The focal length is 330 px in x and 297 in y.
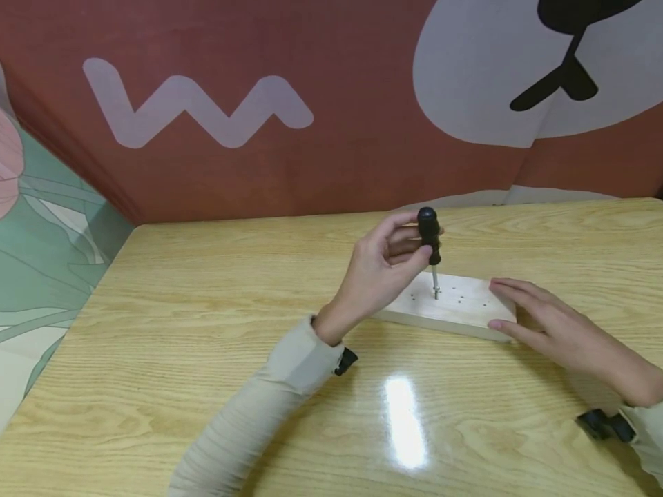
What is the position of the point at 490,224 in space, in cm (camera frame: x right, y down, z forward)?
(27.4, -4.5, 56.0)

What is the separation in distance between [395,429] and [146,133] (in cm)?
54.5

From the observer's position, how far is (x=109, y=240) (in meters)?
0.64

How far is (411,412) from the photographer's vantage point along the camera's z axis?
392 millimetres

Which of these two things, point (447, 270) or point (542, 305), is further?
point (447, 270)

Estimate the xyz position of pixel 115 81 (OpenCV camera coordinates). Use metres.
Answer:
(-0.266, -0.228, 0.403)

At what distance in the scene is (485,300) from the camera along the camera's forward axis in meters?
0.43

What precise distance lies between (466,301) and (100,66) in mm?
556

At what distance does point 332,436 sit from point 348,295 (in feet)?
0.68

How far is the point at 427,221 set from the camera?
0.32 m

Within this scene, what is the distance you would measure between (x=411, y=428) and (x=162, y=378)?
350 millimetres

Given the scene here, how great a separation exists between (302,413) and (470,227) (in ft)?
1.37

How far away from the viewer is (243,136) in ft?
1.51

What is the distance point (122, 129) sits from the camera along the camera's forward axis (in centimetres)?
46.4

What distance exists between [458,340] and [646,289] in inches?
10.63

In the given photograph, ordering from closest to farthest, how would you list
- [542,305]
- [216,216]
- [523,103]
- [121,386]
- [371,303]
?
[371,303] < [542,305] < [523,103] < [121,386] < [216,216]

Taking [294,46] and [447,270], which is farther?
[447,270]

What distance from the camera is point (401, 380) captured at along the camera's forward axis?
41.8cm

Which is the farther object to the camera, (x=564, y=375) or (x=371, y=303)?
(x=564, y=375)

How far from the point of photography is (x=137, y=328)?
0.54m

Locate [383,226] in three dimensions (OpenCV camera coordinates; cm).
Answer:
(5.2, -2.4, 32.6)

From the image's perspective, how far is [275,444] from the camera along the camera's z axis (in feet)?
1.29

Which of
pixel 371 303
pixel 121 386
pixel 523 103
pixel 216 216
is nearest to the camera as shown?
pixel 371 303
